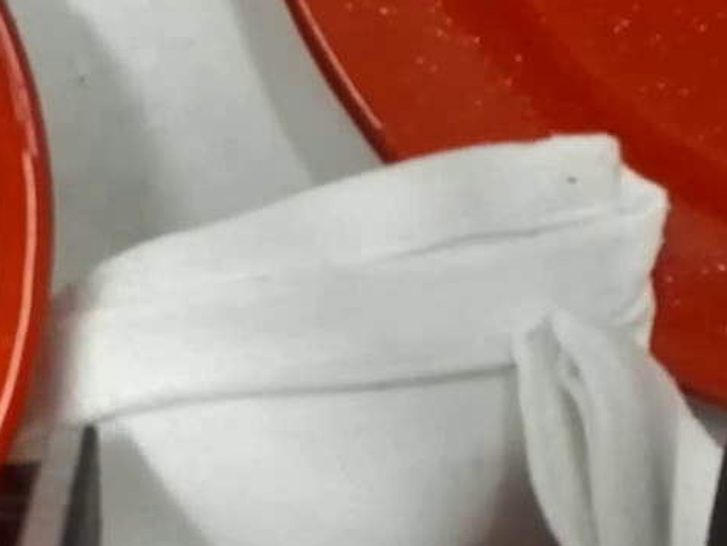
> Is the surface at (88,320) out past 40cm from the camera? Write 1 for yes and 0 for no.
0
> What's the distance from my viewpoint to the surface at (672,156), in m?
0.225m
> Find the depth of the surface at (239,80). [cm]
21.9cm
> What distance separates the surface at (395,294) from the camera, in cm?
16.3cm
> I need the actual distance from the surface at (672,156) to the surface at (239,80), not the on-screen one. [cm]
8.3cm
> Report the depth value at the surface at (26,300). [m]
0.153m
